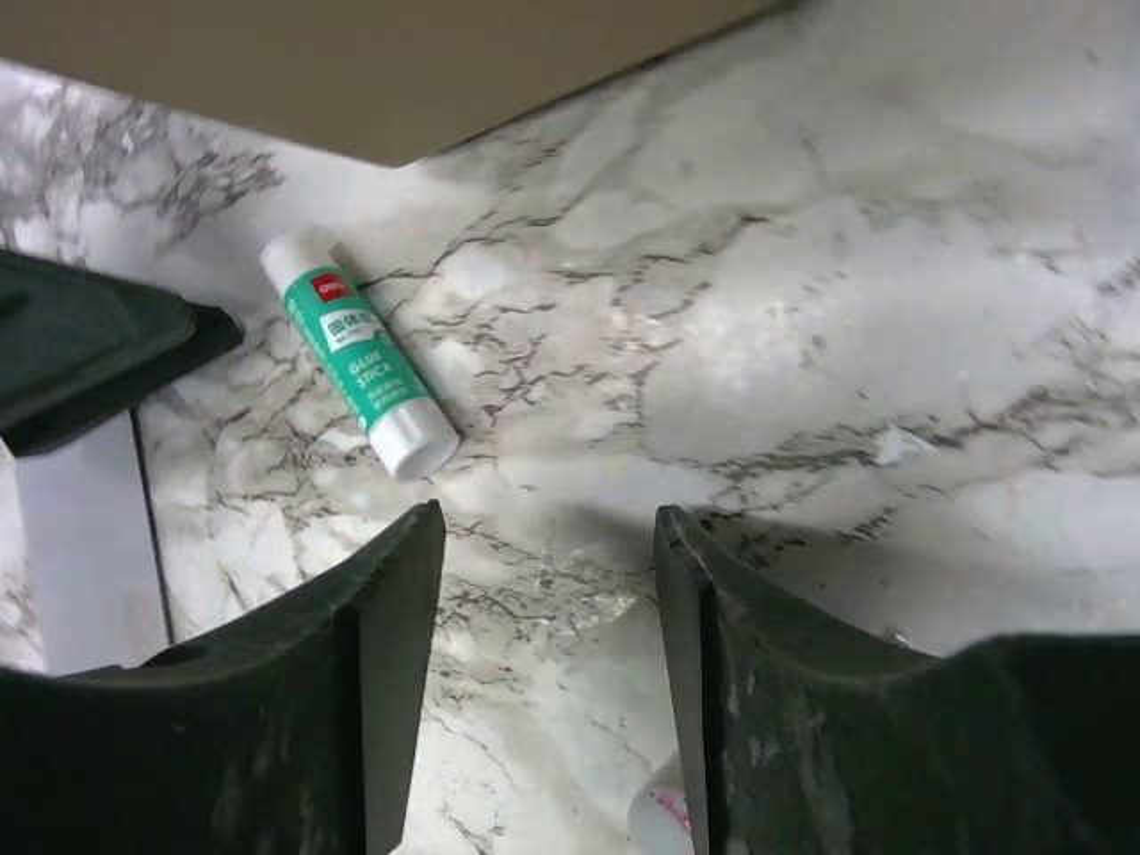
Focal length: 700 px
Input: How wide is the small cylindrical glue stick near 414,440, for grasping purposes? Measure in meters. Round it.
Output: approx. 0.02 m
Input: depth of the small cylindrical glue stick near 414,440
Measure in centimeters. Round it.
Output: approx. 17 cm
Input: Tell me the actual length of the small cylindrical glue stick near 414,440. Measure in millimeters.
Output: approx. 77 mm
